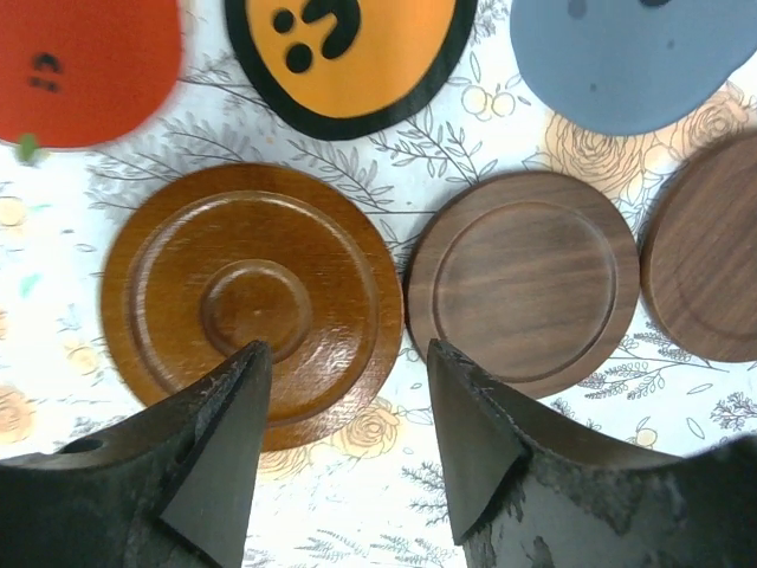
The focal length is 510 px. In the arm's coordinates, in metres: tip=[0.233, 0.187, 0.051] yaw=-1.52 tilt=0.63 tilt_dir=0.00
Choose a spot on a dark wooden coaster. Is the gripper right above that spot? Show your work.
Dark wooden coaster: at (745, 249)
Going straight down, the gripper lands at: (346, 313)
Error right in the picture ≈ 0.151 m
Error up in the picture ≈ 0.021 m
Picture right, in the arm's axes = (cos(yaw), sin(yaw)) = (cos(-1.52), sin(-1.52)) = (0.051, -0.999)
Picture up, in the arm's axes = (-sin(yaw), cos(yaw)) = (0.999, 0.051)
Move = error right × picture right + error up × picture up = 0.151 × (0.051, -0.999) + 0.021 × (0.999, 0.051) = (0.029, -0.150) m
Target = tip + move = (0.233, 0.187) + (0.029, -0.150) = (0.262, 0.037) m
Length of the move = √(0.029² + (-0.150)²) = 0.153 m
Lined up (within 0.02 m)? 0.153 ≥ 0.02, so no
